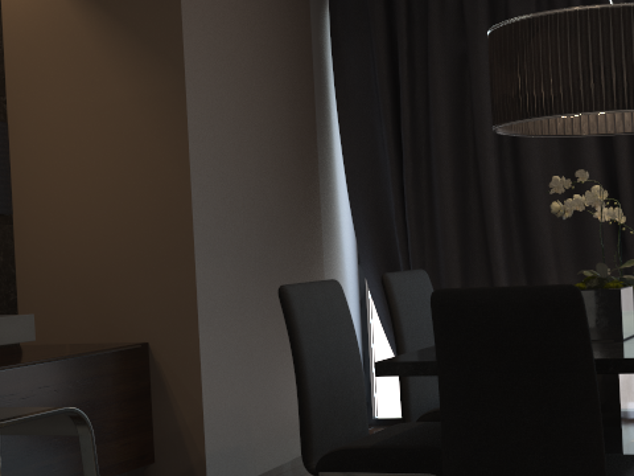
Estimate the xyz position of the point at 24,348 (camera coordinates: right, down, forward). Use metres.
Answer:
(-1.27, 0.49, 5.49)

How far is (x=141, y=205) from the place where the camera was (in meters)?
5.38

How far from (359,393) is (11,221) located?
8.19ft

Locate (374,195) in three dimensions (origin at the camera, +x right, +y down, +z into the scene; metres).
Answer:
(0.33, -0.25, 6.70)

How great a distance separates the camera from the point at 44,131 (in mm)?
5623

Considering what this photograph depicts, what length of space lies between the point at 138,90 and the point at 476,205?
6.51 ft

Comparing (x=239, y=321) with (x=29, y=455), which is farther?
(x=239, y=321)

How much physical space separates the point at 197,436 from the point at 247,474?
43 cm

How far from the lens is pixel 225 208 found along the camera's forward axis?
5.51 m

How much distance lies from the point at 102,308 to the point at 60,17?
133cm

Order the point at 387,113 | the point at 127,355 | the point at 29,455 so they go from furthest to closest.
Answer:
the point at 387,113 → the point at 127,355 → the point at 29,455

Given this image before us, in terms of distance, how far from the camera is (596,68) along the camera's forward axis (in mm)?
3211

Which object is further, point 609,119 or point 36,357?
point 36,357

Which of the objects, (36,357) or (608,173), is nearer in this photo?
(36,357)

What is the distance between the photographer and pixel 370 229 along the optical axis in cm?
669

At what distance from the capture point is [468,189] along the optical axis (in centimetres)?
639

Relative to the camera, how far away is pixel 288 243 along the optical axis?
6084 millimetres

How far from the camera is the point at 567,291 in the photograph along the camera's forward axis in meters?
2.54

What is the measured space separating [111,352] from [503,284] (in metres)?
2.11

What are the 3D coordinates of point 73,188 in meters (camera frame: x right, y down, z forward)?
(-1.07, -0.22, 5.55)

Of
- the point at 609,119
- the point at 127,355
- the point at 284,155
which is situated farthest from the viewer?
the point at 284,155

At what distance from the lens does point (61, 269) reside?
560 centimetres

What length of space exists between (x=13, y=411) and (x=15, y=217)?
11.5 ft
